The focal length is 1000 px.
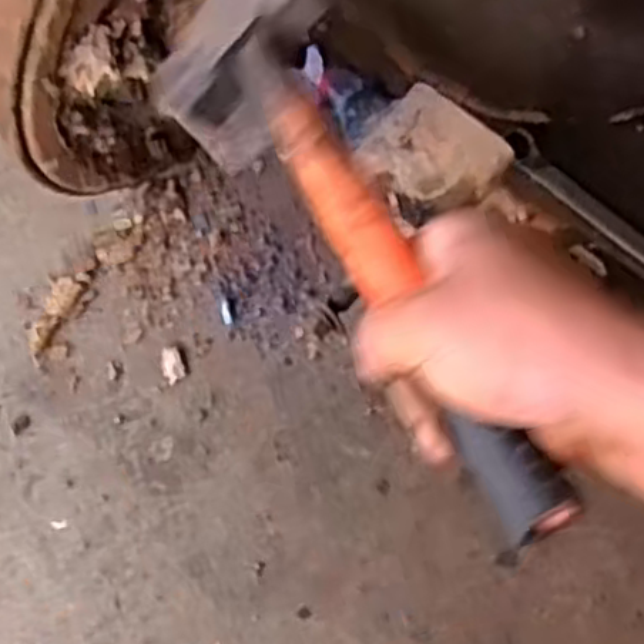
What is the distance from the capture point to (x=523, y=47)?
88.3 centimetres

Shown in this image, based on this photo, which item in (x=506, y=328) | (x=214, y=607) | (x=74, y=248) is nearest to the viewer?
(x=506, y=328)

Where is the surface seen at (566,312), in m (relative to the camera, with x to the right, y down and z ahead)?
(0.082, -0.003, 0.344)

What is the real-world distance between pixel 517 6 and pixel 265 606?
0.551 metres

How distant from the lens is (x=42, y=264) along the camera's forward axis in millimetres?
807

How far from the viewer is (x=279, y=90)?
0.487m

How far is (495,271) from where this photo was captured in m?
0.355

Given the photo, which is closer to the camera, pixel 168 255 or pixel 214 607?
pixel 214 607

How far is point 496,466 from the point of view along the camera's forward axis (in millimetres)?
368

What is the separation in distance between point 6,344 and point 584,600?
487 millimetres

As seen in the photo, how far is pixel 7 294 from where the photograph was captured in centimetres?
79.8

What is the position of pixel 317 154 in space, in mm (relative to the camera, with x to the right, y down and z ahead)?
(-3, -75, 455)

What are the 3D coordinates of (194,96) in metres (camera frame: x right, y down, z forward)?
(-0.066, -0.115, 0.516)

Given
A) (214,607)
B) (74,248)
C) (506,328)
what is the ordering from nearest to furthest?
(506,328), (214,607), (74,248)

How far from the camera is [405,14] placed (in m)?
0.901

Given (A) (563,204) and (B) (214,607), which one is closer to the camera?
(B) (214,607)

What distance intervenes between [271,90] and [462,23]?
1.493ft

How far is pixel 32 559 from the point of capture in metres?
0.729

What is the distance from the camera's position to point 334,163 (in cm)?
45.2

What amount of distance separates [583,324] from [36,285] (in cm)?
56.2

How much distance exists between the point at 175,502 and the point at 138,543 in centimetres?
4.2

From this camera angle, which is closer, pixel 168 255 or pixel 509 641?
pixel 509 641

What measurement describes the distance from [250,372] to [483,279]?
452 millimetres
